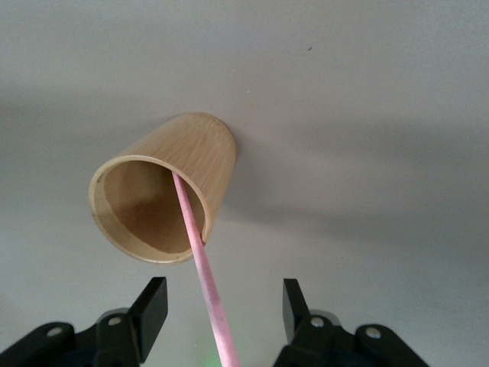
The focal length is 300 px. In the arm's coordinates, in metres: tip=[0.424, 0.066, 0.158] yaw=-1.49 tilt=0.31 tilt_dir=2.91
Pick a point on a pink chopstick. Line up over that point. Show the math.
Pink chopstick: pixel (199, 260)
Spot straight below the gripper: (249, 178)
Offset right in the picture ~ -0.020 m
Offset up in the picture ~ 0.005 m (as if seen from straight overhead; perspective puts the point's pixel below the landing spot)
Picture right, in the arm's axes = (cos(yaw), sin(yaw)) = (cos(-1.49), sin(-1.49)) = (0.081, -0.997)
Picture up, in the arm's axes = (-sin(yaw), cos(yaw)) = (0.997, 0.081)
Move = offset right * picture right + offset up * picture up = -0.020 * (0.081, -0.997) + 0.005 * (0.997, 0.081) = (0.003, 0.020) m
Target = tip + move = (0.424, 0.066) + (0.003, 0.020) = (0.427, 0.086) m
Distance to move = sqrt(0.003**2 + 0.020**2) = 0.02022 m
Lined up before moving (within 0.02 m)? 0.02022 >= 0.02, so no
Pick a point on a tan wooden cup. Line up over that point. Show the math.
Tan wooden cup: pixel (164, 188)
Spot straight below the gripper: (249, 178)
Offset right in the picture ~ -0.072 m
Offset up in the picture ~ 0.012 m (as if seen from straight overhead; perspective puts the point's pixel below the landing spot)
Picture right, in the arm's axes = (cos(yaw), sin(yaw)) = (cos(-1.49), sin(-1.49)) = (0.081, -0.997)
Picture up, in the arm's axes = (-sin(yaw), cos(yaw)) = (0.997, 0.081)
Move = offset right * picture right + offset up * picture up = -0.072 * (0.081, -0.997) + 0.012 * (0.997, 0.081) = (0.006, 0.073) m
Target = tip + move = (0.424, 0.066) + (0.006, 0.073) = (0.430, 0.139) m
Distance to move = sqrt(0.006**2 + 0.073**2) = 0.073 m
Lined up before moving (within 0.02 m)? 0.073 >= 0.02, so no
